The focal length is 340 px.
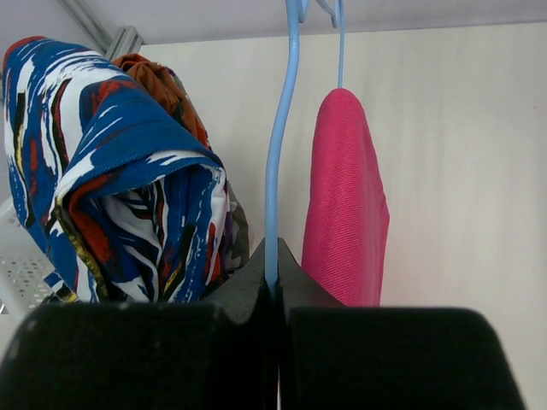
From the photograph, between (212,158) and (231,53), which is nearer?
(212,158)

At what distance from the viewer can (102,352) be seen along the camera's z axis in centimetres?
3.2

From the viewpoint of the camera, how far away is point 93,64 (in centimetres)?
24.9

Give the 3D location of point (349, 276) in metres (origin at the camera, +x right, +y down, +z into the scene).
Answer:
(0.041, 0.039, 0.190)

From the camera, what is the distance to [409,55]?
1.830ft

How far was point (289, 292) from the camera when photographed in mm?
88

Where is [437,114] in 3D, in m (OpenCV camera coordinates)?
(0.241, -0.141, 0.501)

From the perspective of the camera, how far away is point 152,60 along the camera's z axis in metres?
0.71

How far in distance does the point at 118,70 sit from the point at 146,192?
9.8cm

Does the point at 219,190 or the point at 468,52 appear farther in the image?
the point at 468,52

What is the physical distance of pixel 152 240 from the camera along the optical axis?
281mm

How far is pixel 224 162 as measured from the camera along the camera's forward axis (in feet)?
1.81

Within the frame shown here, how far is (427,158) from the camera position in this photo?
0.47 m

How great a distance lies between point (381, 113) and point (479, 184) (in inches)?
7.00

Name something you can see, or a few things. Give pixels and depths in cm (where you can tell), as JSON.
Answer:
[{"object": "blue-white-red patterned trousers", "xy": [103, 154], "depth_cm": 19.3}, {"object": "blue hanger", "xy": [274, 154]}, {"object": "pink trousers", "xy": [347, 205], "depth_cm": 20.8}]

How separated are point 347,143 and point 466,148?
0.32m

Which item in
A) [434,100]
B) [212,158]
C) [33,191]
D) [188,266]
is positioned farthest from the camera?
[434,100]

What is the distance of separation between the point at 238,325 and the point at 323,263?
152 mm
